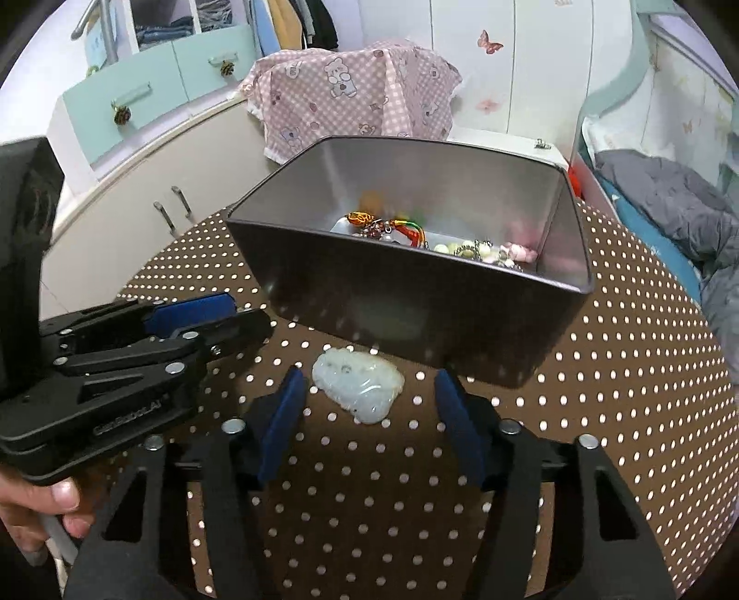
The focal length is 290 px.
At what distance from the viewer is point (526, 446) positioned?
2.46 inches

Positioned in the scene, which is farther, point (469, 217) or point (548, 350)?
point (469, 217)

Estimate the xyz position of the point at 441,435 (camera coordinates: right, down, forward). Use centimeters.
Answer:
(3.1, 5.6, 10.8)

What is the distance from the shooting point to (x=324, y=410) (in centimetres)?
12.1

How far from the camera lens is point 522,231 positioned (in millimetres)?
151

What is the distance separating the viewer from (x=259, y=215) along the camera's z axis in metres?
0.130

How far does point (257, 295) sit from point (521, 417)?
16.3 cm

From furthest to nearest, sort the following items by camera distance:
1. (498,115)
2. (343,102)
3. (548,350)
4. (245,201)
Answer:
(498,115) → (343,102) → (245,201) → (548,350)

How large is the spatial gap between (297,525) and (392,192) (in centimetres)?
18.7

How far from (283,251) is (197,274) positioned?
0.132 meters

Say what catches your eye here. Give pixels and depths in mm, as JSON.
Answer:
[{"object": "jade pendant", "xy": [358, 386], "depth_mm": 120}, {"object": "metal tin", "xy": [416, 305], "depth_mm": 98}]

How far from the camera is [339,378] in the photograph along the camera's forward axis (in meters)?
0.124

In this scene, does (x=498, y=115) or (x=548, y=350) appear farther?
(x=498, y=115)

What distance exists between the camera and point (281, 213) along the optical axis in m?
0.146

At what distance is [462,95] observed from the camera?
1.105m

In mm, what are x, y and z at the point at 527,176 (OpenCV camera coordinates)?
(85, -66, 124)

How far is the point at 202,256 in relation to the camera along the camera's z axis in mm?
210

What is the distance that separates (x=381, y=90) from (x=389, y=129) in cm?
12.2
